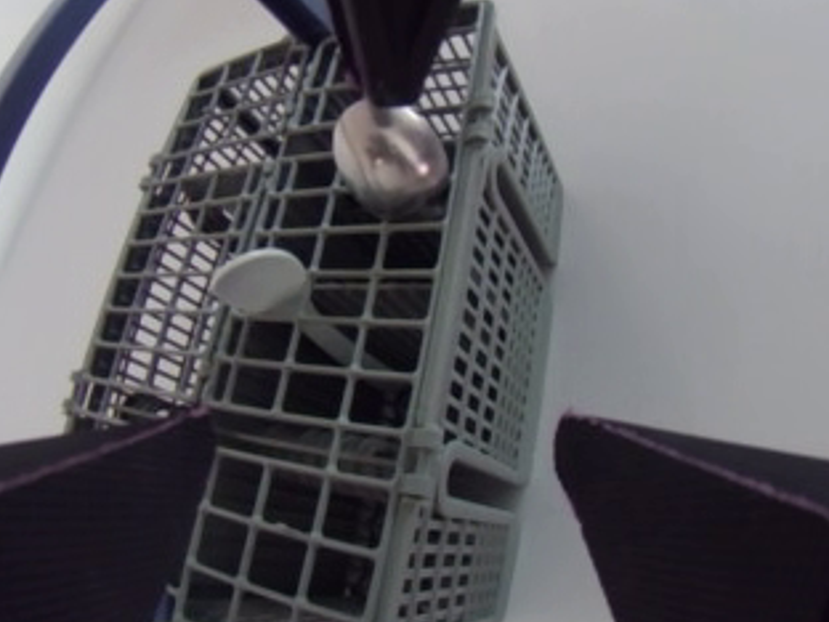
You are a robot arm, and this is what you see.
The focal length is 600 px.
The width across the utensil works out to 2.7 cm.
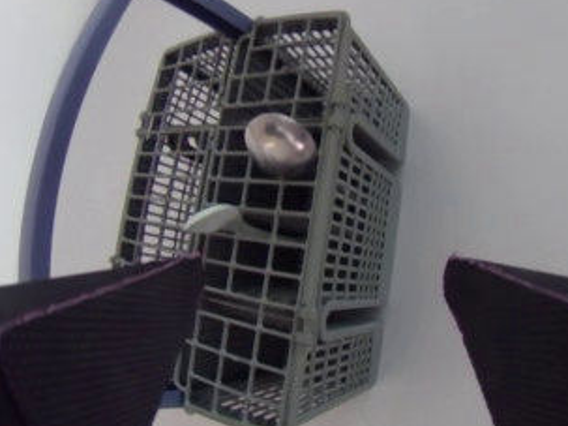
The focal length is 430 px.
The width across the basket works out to 18.0 cm.
